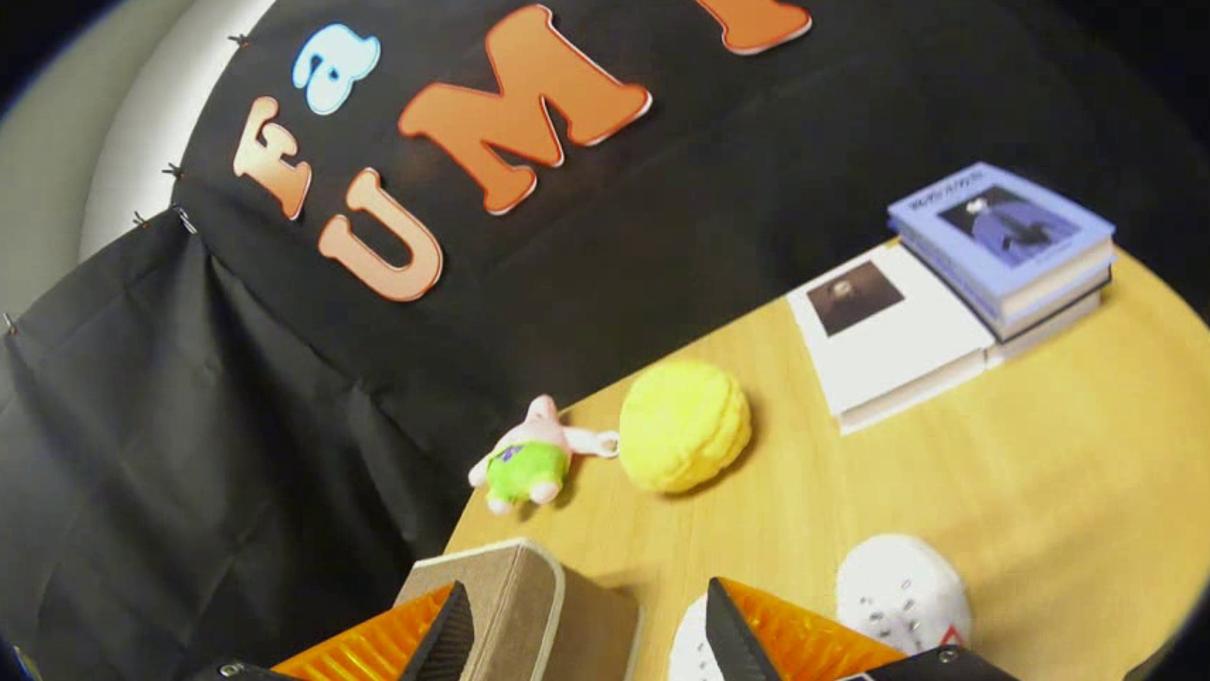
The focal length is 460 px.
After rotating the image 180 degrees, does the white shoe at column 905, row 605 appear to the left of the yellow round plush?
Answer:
yes
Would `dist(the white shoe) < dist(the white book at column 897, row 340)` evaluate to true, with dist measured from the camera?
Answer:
yes
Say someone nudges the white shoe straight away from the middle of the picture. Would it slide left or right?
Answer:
right
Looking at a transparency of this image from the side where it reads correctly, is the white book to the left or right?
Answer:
right
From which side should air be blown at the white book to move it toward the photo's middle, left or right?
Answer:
right
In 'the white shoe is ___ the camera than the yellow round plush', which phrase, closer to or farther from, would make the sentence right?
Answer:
closer to
